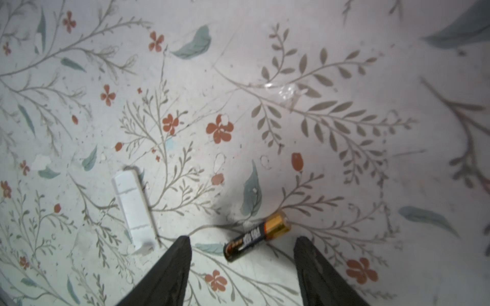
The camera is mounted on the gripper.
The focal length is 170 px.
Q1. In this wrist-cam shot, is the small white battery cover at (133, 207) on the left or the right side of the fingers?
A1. Left.

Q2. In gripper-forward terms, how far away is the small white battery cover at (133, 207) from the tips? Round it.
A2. 3 cm.

